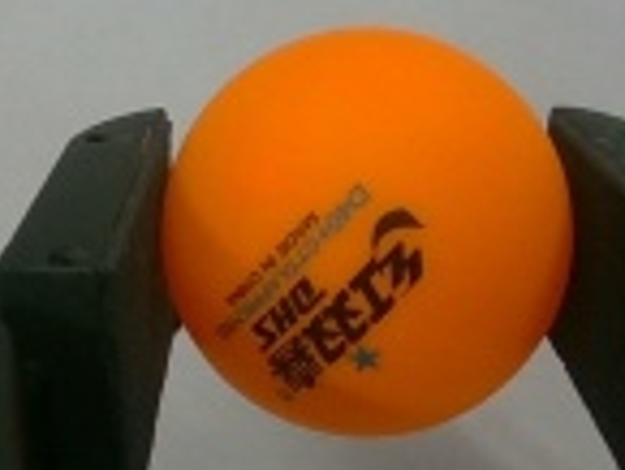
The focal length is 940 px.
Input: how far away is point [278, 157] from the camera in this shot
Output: 3.2 inches
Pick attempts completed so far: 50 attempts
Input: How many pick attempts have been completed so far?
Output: So far, 50 pick attempts have been completed.
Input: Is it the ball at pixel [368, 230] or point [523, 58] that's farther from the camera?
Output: point [523, 58]
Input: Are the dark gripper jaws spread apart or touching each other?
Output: Spread apart
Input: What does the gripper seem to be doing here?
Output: Gripping an orange ball
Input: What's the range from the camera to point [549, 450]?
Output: 5.5 inches
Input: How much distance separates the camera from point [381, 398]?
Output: 3.3 inches
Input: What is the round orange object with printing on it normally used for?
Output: It is normally used for playing table tennis.
